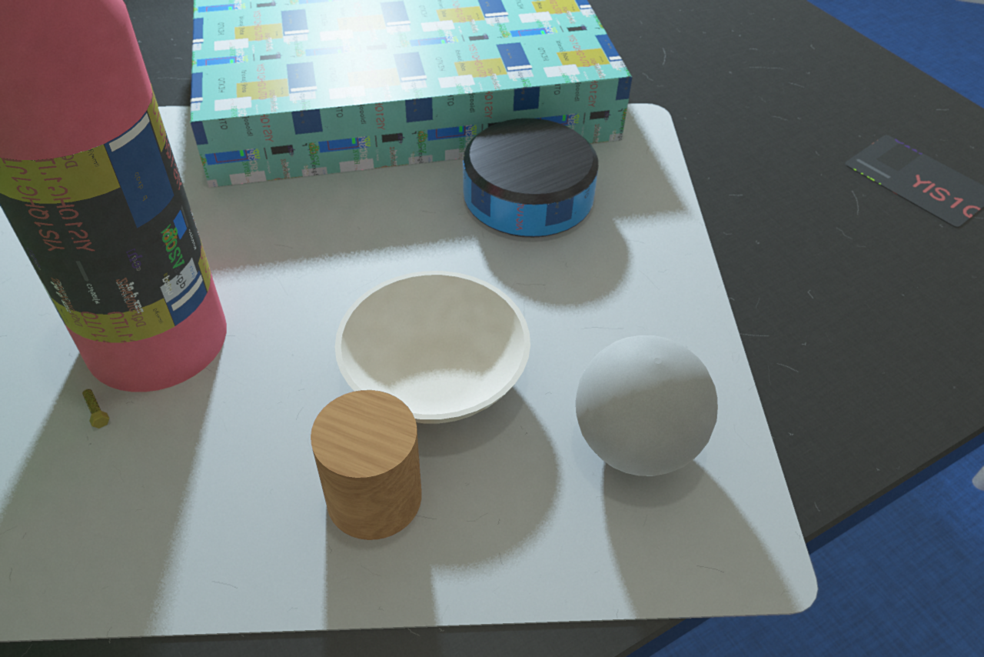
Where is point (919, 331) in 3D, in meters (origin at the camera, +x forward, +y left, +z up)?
(0.484, -0.246, -0.002)

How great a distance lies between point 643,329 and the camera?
47.8cm

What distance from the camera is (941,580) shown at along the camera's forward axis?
136.7 centimetres

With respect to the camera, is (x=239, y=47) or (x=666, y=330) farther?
(x=239, y=47)

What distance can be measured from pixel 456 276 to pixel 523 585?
0.170 m

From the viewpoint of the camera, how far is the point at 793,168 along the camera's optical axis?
22.90 inches

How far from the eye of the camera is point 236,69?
55.2cm

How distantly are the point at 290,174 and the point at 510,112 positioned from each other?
15.1 cm

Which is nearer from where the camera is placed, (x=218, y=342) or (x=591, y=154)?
(x=218, y=342)

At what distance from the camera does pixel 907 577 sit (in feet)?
4.493

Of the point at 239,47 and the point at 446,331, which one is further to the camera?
the point at 239,47

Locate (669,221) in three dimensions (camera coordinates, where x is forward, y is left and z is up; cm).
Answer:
(54.0, -11.4, 6.8)

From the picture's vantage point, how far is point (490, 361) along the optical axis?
452mm

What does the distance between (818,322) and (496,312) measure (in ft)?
0.619

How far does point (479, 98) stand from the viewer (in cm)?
54.4

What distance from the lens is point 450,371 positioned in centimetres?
45.0

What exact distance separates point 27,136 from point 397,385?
0.204 m
